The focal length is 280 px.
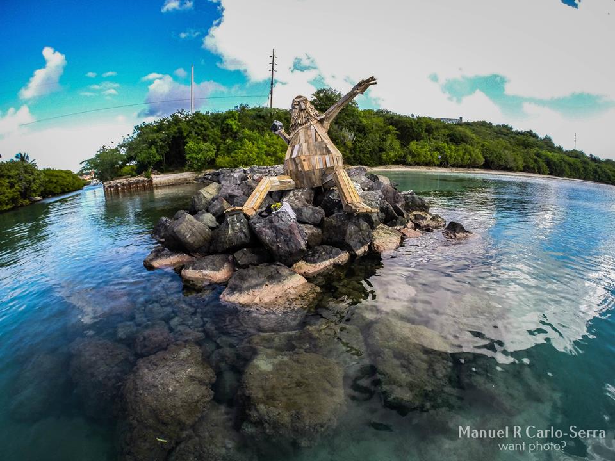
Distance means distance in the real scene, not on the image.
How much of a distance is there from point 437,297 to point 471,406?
3.05m

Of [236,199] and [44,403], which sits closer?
[44,403]

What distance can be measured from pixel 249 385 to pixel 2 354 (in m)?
5.62

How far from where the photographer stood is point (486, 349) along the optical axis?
4992 mm

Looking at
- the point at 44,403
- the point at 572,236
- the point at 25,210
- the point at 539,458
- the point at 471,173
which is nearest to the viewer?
the point at 539,458

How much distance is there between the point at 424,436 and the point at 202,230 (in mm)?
8182

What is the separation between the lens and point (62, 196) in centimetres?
4119

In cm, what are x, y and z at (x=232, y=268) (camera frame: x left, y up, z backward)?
(227, -116, -852)

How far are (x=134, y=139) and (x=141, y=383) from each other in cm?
6273

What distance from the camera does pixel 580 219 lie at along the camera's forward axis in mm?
15000

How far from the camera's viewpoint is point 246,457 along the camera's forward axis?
3.42 meters

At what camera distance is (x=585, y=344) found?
511 centimetres

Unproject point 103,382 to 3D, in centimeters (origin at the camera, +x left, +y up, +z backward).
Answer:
(343, -256, -471)

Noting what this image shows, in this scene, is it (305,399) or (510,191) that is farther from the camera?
(510,191)

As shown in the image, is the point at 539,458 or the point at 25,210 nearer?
the point at 539,458

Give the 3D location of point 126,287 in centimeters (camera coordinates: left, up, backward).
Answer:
(528, -167, -817)

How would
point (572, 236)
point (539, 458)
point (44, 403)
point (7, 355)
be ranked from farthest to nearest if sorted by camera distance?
point (572, 236) > point (7, 355) > point (44, 403) > point (539, 458)

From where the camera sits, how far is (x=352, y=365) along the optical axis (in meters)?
4.76

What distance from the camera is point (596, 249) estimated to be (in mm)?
9914

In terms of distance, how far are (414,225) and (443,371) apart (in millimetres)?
8755

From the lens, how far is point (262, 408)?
12.8ft

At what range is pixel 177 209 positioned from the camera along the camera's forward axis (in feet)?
69.8

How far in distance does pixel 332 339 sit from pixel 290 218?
160 inches
